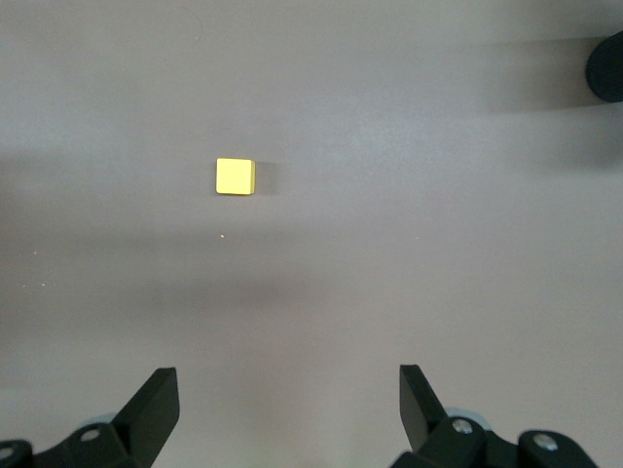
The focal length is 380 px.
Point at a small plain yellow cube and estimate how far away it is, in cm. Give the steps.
Pixel: (235, 173)
Edges: (216, 176), (254, 176)
Size in pixels = 254 - 216 = 38 px
Real size ~ 5.4 cm
Distance = focal length * real size / size in pixels = 380 * 5.4 / 38 = 54.0 cm
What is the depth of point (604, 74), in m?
0.530
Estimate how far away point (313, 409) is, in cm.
64.4
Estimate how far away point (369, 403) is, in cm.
64.0
